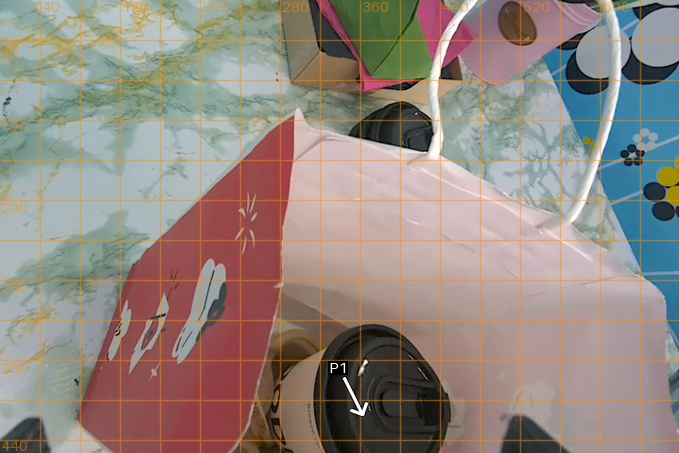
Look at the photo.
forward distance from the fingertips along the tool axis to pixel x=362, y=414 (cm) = 11
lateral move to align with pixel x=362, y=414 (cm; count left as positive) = -5
